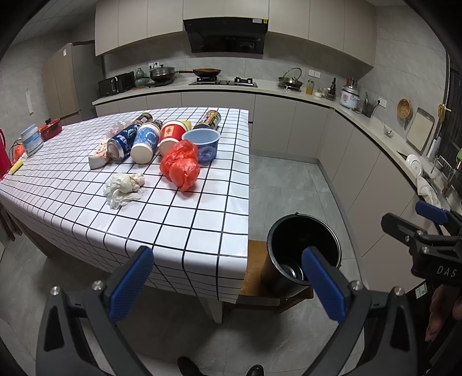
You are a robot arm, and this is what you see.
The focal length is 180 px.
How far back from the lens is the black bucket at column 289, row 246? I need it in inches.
The depth is 24.6 in.
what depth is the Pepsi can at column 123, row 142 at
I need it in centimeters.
35.6 cm or so.
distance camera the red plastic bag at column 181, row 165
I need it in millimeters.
Approximately 286 mm.
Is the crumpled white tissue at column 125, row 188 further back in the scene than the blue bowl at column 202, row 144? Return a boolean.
false
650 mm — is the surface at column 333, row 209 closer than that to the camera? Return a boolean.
false
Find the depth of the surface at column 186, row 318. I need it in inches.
The surface at column 186, row 318 sits about 32.6 in away.
